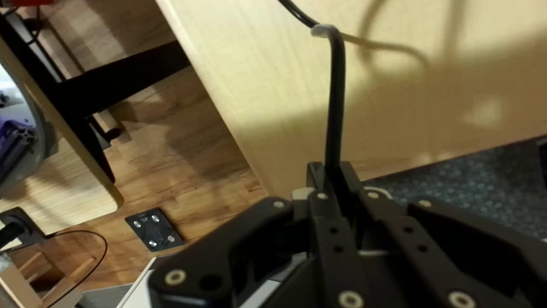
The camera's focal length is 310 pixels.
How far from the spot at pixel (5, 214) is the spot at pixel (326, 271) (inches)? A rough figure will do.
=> Approx. 31 inches.
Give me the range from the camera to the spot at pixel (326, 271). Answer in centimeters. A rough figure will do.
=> Approx. 8 centimeters.
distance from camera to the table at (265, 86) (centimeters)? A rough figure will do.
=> Approx. 42 centimeters.
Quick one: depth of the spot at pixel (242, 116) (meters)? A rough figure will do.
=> Approx. 0.45 meters.
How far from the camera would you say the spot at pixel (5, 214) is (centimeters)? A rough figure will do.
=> Approx. 63 centimeters.
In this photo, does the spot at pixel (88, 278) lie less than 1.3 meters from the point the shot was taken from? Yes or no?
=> No.
